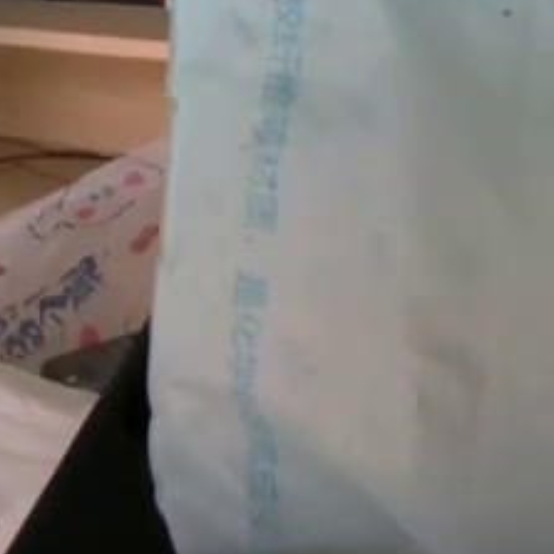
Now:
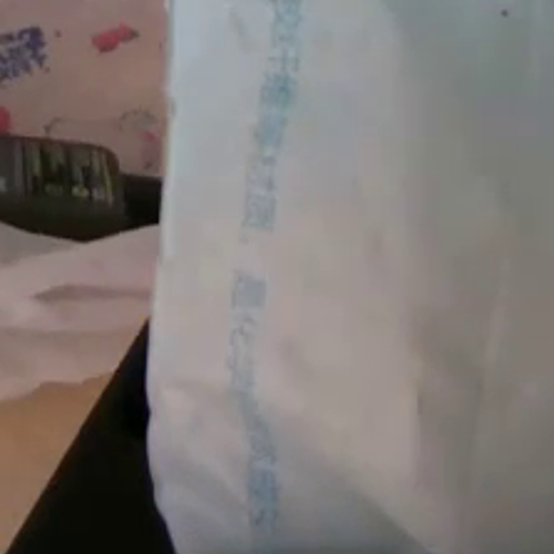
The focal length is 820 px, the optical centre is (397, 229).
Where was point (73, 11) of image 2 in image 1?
[109, 232]
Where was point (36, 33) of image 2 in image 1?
[89, 260]
